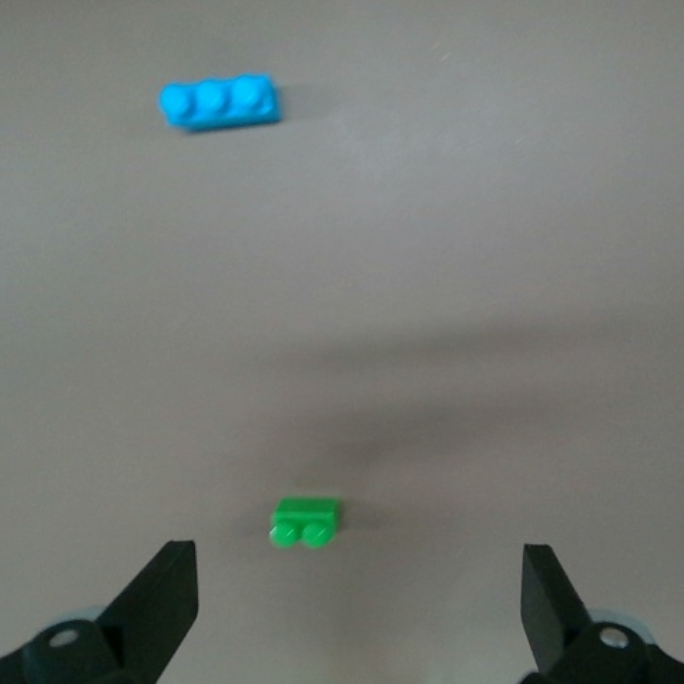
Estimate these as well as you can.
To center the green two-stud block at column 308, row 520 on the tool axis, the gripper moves 0.081 m left and 0.151 m down.
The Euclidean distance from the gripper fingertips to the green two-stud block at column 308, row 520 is 0.429 m.
